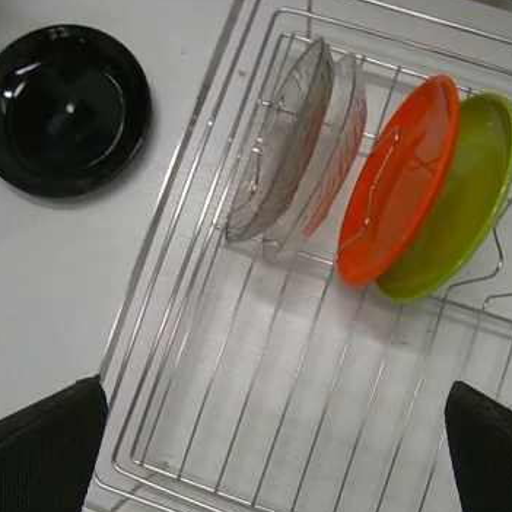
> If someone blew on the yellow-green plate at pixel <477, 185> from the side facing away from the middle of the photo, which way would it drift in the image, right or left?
Left
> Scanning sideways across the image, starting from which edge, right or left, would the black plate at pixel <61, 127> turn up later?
Right
